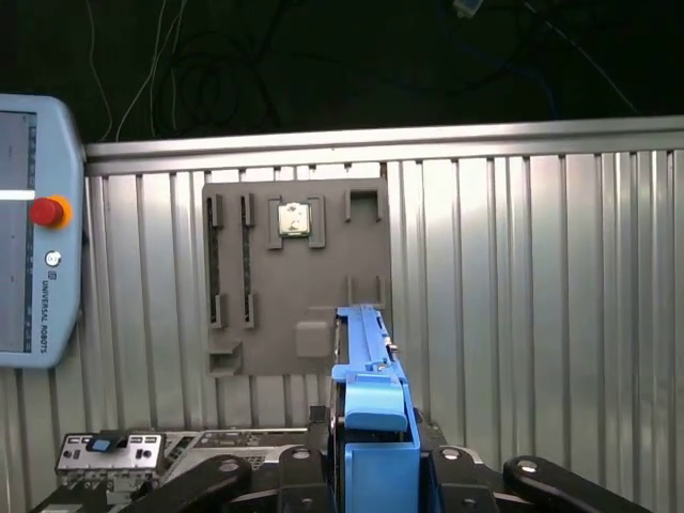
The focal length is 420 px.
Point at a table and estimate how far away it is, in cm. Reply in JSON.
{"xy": [535, 320], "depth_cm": 47.8}
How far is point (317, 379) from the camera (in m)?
0.488
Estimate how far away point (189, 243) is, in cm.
48.4
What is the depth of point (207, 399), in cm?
49.2
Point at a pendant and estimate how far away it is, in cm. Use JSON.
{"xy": [32, 235], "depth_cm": 45.5}
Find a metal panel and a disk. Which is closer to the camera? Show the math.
Metal panel: at (119, 449), depth: about 36.2 cm
Disk: at (366, 357), depth: about 16.3 cm
Compare the depths: 16.3 < 36.2
Closer to the camera: disk
